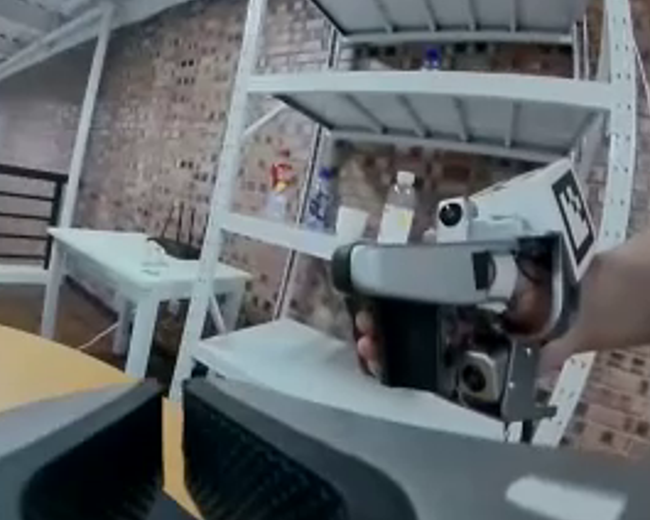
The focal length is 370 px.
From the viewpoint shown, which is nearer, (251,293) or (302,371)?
(302,371)

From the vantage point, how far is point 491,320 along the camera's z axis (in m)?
0.250

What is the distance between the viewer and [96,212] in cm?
249.0

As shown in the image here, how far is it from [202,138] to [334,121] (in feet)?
3.096

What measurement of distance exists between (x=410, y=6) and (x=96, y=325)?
2.632m

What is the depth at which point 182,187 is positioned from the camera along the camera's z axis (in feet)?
6.709

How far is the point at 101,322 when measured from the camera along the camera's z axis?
7.806 ft

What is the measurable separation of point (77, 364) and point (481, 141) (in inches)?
53.92

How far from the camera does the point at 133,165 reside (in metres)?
2.279

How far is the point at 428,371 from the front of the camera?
24.7 centimetres

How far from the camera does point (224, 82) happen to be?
190.2cm

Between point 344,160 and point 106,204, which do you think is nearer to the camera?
point 344,160

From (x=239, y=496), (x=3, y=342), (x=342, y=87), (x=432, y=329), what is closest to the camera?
(x=239, y=496)

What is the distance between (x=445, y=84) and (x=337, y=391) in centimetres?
82.5

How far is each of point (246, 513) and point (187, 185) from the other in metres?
2.145

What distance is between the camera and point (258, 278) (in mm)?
1819

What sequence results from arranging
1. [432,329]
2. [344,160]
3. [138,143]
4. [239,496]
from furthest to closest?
1. [138,143]
2. [344,160]
3. [432,329]
4. [239,496]

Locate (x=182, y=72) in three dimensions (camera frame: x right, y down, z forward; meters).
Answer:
(-0.845, -1.222, 2.066)

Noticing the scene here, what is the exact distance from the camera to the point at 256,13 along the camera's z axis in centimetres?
97.9

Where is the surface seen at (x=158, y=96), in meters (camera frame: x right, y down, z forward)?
(-1.072, -1.122, 2.170)

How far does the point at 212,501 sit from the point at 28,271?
3356mm

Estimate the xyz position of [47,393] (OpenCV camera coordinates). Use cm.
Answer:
(-39.7, 22.8, 44.7)

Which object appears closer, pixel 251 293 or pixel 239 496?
pixel 239 496
